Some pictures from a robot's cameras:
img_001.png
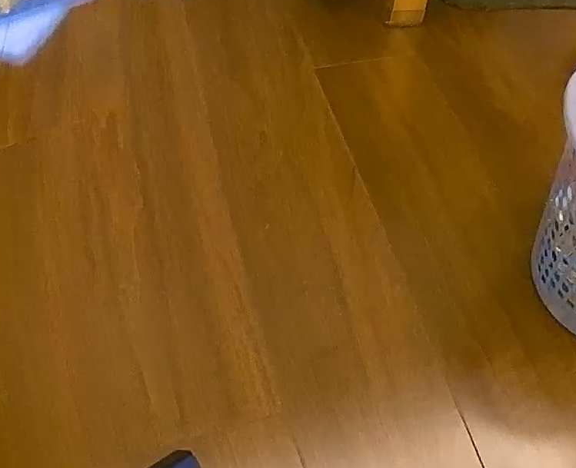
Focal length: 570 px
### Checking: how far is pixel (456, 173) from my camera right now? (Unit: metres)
Approx. 0.622 metres.

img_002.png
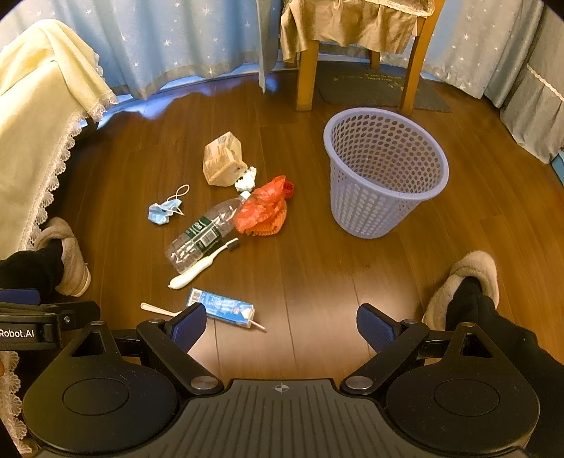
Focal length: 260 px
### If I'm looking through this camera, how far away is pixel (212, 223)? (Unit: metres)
Approx. 0.534 metres.

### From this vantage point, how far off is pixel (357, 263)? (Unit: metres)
Approx. 0.563 metres.

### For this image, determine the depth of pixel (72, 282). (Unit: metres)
Approx. 0.478 metres.

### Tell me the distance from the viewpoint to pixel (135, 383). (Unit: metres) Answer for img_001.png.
Approx. 0.494 metres.

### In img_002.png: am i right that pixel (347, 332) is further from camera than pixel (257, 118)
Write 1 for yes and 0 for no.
0

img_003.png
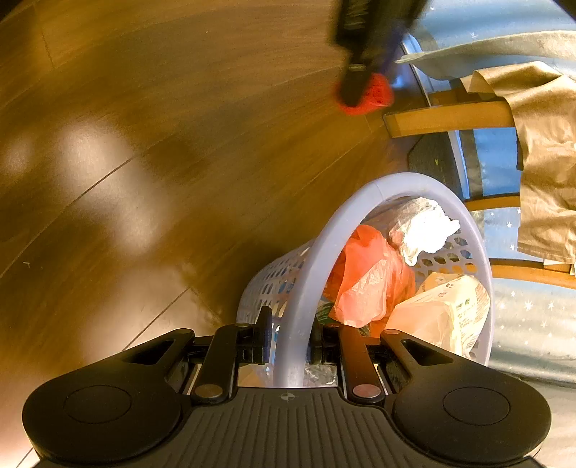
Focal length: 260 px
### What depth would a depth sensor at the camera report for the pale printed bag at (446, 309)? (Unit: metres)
Approx. 0.132 metres.

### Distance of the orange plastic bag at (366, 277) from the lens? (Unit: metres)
Approx. 0.137 metres.

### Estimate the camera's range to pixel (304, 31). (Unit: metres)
Approx. 0.355 metres.

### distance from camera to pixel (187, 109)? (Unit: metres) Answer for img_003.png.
Approx. 0.257 metres.

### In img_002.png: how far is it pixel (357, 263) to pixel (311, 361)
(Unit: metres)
Approx. 0.230 metres.

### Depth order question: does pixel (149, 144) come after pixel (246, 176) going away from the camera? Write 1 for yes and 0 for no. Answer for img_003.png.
0

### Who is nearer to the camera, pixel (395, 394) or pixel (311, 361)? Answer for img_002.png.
Pixel (395, 394).

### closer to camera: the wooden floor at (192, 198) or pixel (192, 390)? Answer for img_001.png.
Pixel (192, 390).

